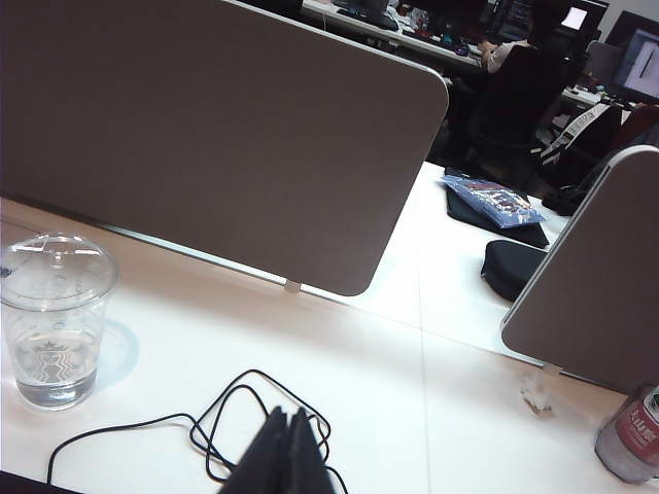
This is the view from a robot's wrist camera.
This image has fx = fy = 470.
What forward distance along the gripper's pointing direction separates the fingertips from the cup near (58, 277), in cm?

~24.3 cm.

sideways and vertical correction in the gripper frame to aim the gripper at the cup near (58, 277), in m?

Left 0.219 m / down 0.138 m.

